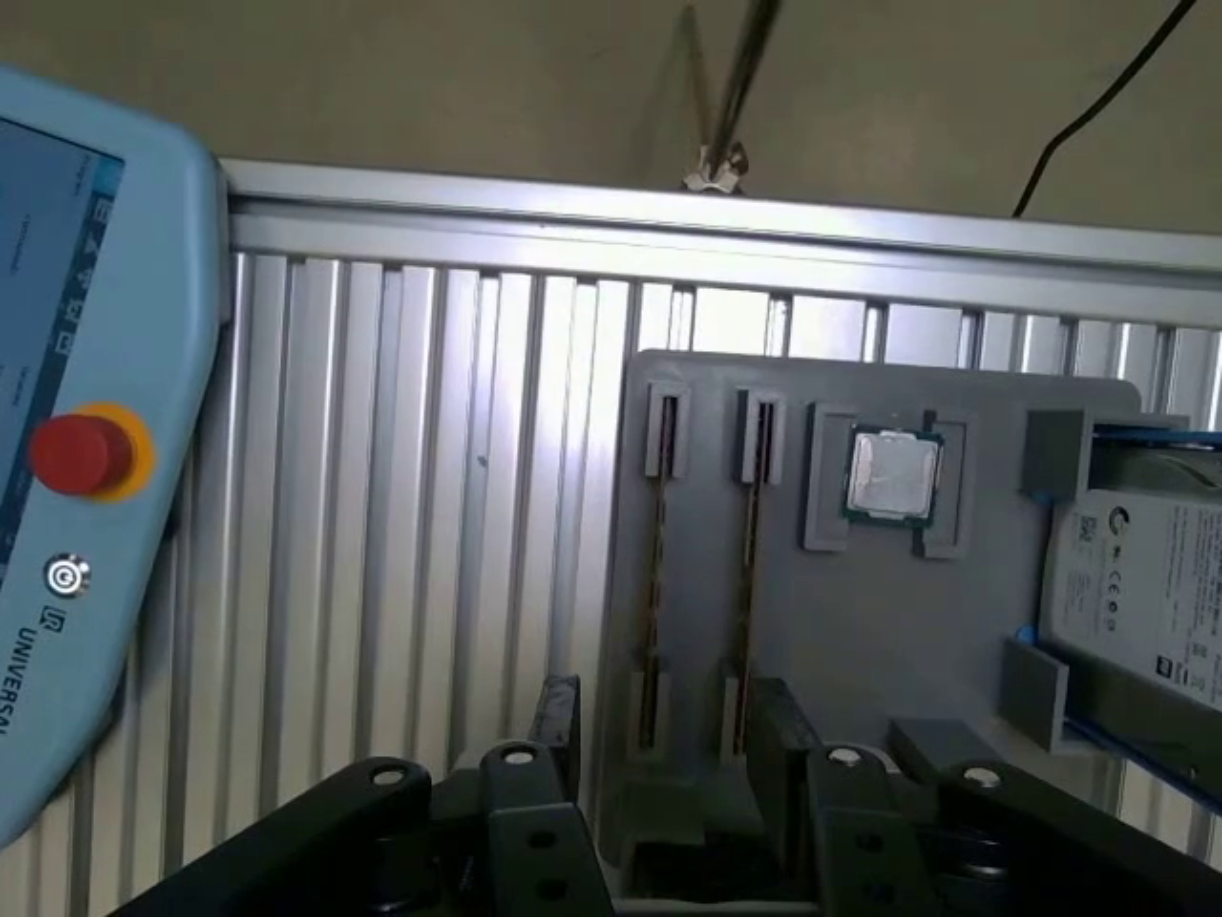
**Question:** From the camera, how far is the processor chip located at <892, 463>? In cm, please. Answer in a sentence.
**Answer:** The processor chip located at <892, 463> has a depth from the camera of 28.9 cm.

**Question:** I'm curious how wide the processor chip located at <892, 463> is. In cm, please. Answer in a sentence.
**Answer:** The processor chip located at <892, 463> measures 3.4 cm across.

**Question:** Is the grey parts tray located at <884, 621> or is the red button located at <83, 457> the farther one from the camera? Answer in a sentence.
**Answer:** Depth comparison of the grey parts tray located at <884, 621> and the red button located at <83, 457>: the farther is the grey parts tray.

